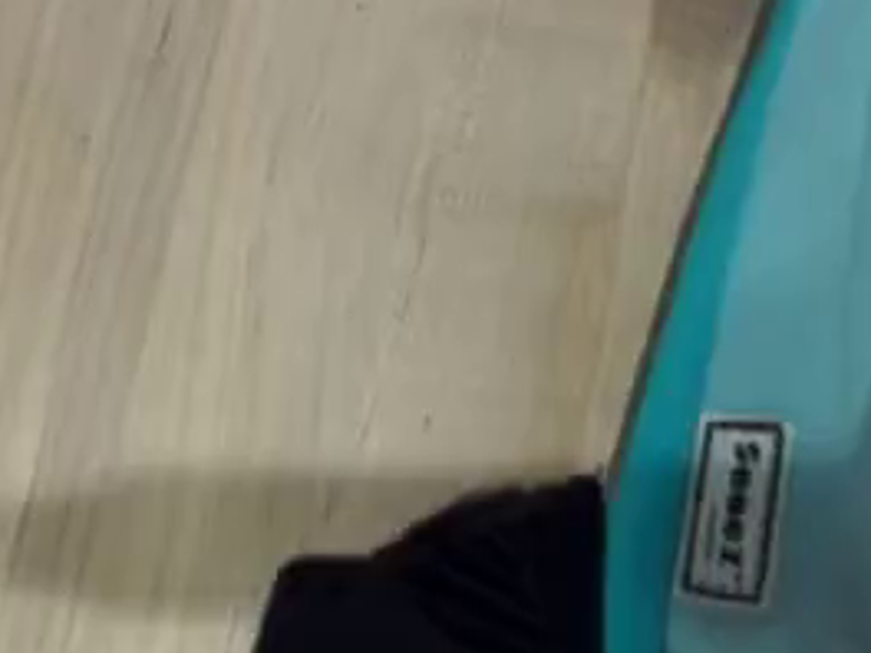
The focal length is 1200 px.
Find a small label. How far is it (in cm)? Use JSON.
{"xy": [740, 453], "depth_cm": 21.7}
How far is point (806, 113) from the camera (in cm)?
22.5
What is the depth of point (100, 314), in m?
0.246
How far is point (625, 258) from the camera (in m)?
0.265
